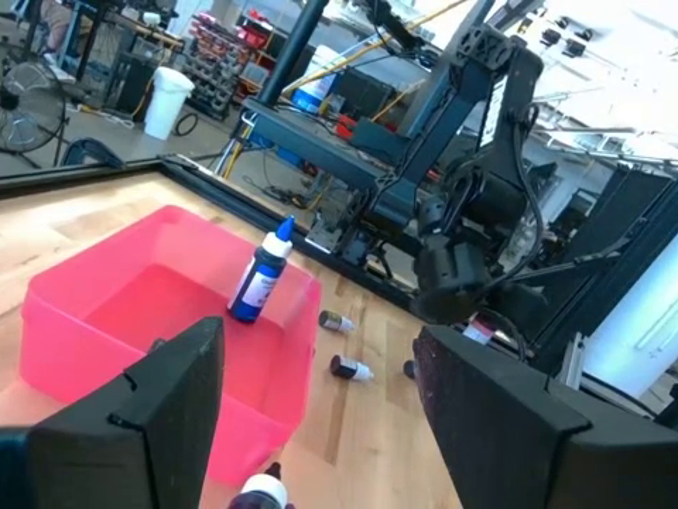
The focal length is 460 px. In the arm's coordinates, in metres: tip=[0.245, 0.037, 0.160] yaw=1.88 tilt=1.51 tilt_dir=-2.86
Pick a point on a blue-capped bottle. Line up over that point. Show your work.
Blue-capped bottle: at (260, 276)
Going straight down, the gripper lands: below the picture
Error right in the picture: about 0.028 m
Error up in the picture: about 0.297 m
Picture right, in the arm's axes = (cos(yaw), sin(yaw)) = (cos(1.88), sin(1.88)) = (-0.304, 0.953)
Picture up, in the arm's axes = (-sin(yaw), cos(yaw)) = (-0.953, -0.304)
Move = error right * picture right + error up * picture up = 0.028 * (-0.304, 0.953) + 0.297 * (-0.953, -0.304) = (-0.292, -0.064) m
Target = tip + move = (0.245, 0.037) + (-0.292, -0.064) = (-0.047, -0.027) m
Distance to move = sqrt((-0.292)^2 + (-0.064)^2) = 0.299 m
Already lined up (within 0.02 m)? 0.299 >= 0.02, so no
